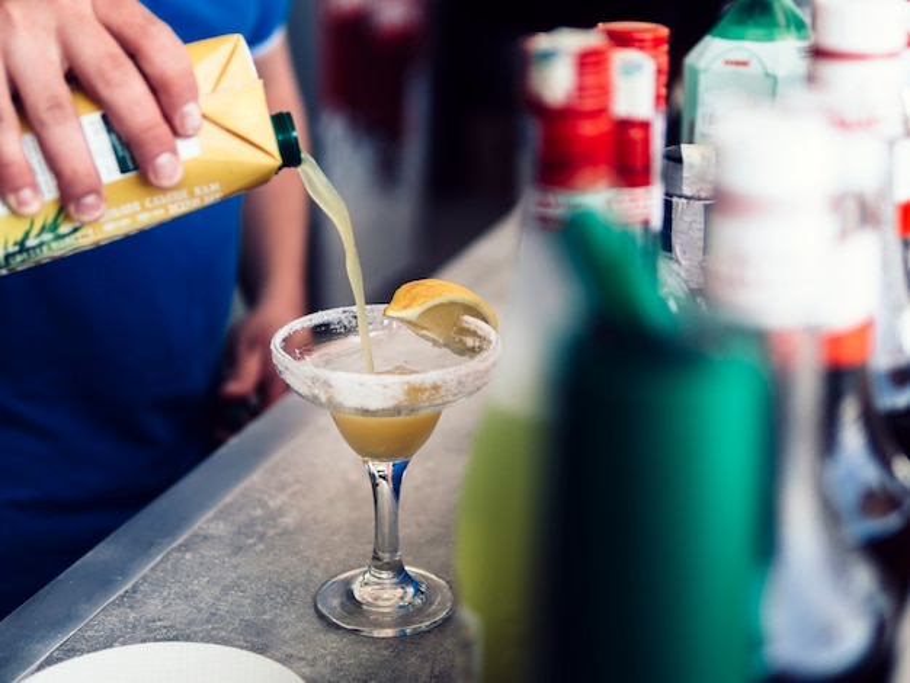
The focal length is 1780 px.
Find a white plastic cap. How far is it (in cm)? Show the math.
Position in the image: (775, 156)
Endpoints: (717, 150), (836, 162)
Apparent size = sqrt((836 - 717)^2 + (162 - 150)^2) = 120 px
Actual size: about 3.9 cm
Distance = focal length * actual size / apparent size = 1780 * 3.9 / 120 = 57.9 cm
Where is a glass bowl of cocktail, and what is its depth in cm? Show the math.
Position in the image: (388, 426)
Endpoints: (377, 635), (400, 289)
Apparent size = sqrt((400 - 377)^2 + (635 - 289)^2) = 347 px
Actual size: about 17.1 cm
Distance = focal length * actual size / apparent size = 1780 * 17.1 / 347 = 87.7 cm
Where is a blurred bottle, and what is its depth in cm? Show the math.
Position in the image: (662, 76)
Endpoints: (640, 22), (659, 227)
Apparent size = sqrt((659 - 640)^2 + (227 - 22)^2) = 206 px
Actual size: about 8.8 cm
Distance = focal length * actual size / apparent size = 1780 * 8.8 / 206 = 76.0 cm
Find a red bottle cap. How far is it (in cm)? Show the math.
Position in the image: (570, 106)
Endpoints: (561, 28), (579, 188)
Apparent size = sqrt((579 - 561)^2 + (188 - 28)^2) = 161 px
Actual size: about 5.4 cm
Distance = focal length * actual size / apparent size = 1780 * 5.4 / 161 = 59.7 cm
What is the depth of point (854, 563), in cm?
61.5
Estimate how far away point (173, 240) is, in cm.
125.8
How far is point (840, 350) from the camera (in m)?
0.613
